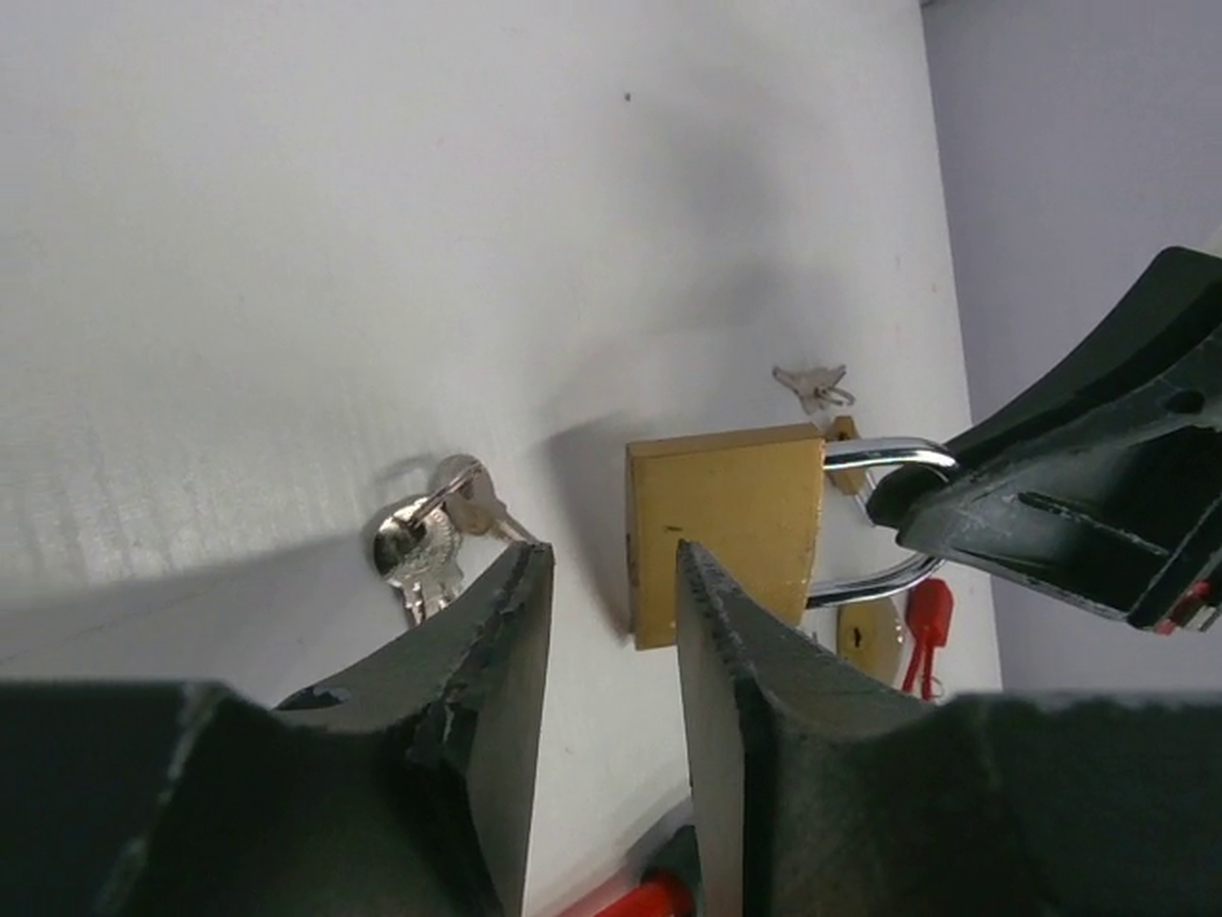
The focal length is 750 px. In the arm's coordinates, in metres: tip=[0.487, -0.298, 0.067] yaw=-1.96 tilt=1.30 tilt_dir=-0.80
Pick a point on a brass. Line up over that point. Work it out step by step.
Brass: pixel (739, 491)
Spot straight below the gripper: (471, 565)
Gap right in the picture ≈ 0.051 m
Gap up in the picture ≈ 0.020 m
Picture right, in the arm's axes = (cos(yaw), sin(yaw)) = (cos(-1.96), sin(-1.96)) = (-0.379, -0.925)
Picture up, in the arm's axes = (-sin(yaw), cos(yaw)) = (0.925, -0.379)
Move = gap right × picture right + gap up × picture up = 0.051 × (-0.379, -0.925) + 0.020 × (0.925, -0.379) = (-0.001, -0.055) m
New position = tip + move = (0.487, -0.298) + (-0.001, -0.055) = (0.486, -0.353) m
Distance to move = √((-0.001)² + (-0.055)²) = 0.055 m
Already lined up (within 0.02 m)? 0.055 ≥ 0.02, so no
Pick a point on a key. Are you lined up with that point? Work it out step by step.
Key: pixel (478, 511)
Spot straight below the gripper: (471, 565)
Gap right in the picture ≈ 0.000 m
Gap up in the picture ≈ 0.013 m
Picture right, in the arm's axes = (cos(yaw), sin(yaw)) = (cos(-1.96), sin(-1.96)) = (-0.379, -0.925)
Picture up, in the arm's axes = (-sin(yaw), cos(yaw)) = (0.925, -0.379)
Move = gap right × picture right + gap up × picture up = 0.000 × (-0.379, -0.925) + 0.013 × (0.925, -0.379) = (0.012, -0.005) m
New position = tip + move = (0.487, -0.298) + (0.012, -0.005) = (0.499, -0.303) m
Distance to move = √(0.012² + (-0.005)²) = 0.013 m
Lined up (within 0.02 m)? 0.013 < 0.02, so yes
